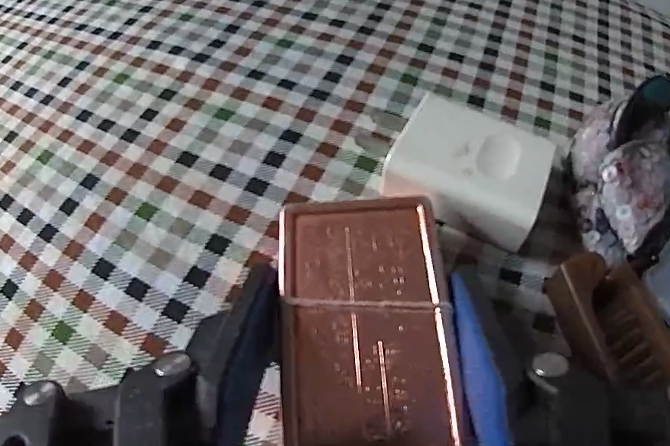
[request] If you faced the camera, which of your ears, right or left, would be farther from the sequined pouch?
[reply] Right
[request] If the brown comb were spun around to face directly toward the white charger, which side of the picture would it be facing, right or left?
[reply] Left
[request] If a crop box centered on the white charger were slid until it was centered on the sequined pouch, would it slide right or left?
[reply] Right
